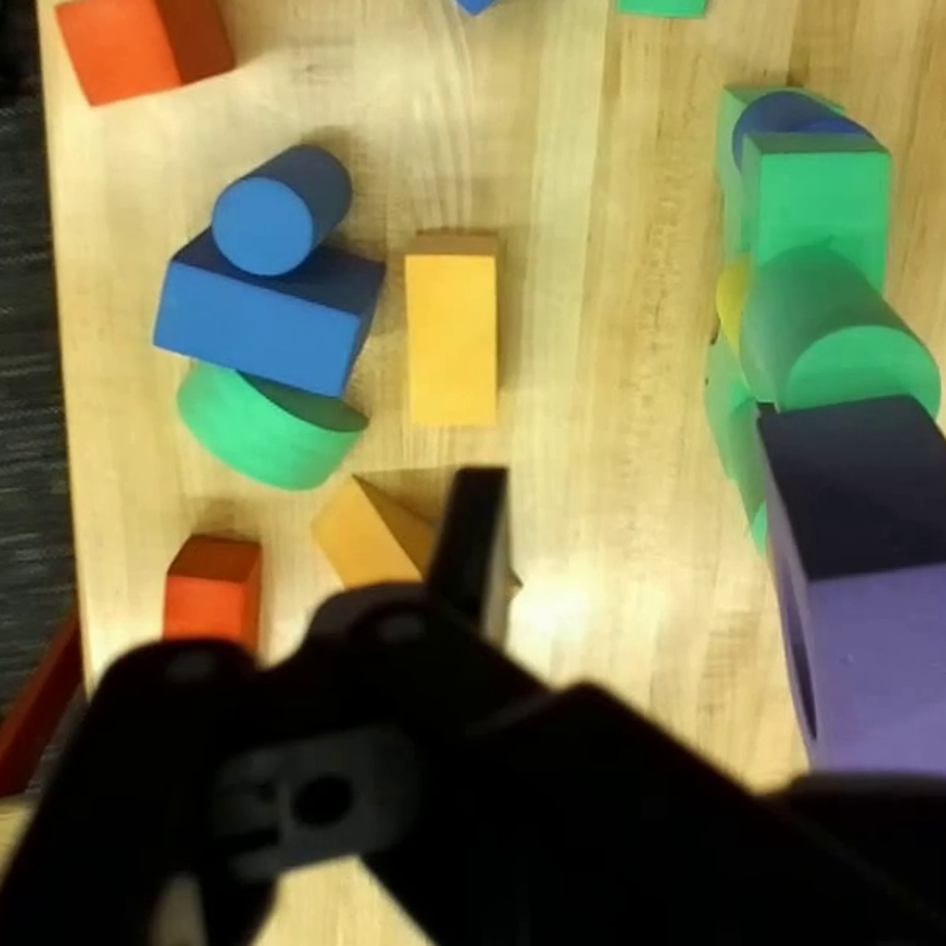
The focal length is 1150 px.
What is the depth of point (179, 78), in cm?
40.8
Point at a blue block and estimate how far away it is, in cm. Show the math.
Position in the image: (272, 326)
Edge pixels: (166, 277), (367, 332)
Size in the image = sqrt((367 - 166)^2 + (332 - 277)^2) = 208 px
Physical size ≈ 7.7 cm
Distance from the camera = focal length * physical size / size in the image = 1150 * 7.7 / 208 = 42.6 cm
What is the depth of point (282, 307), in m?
0.440
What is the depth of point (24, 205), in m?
1.500
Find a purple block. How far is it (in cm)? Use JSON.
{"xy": [898, 565], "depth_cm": 19.1}
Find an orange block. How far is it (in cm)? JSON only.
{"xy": [147, 28], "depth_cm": 40.2}
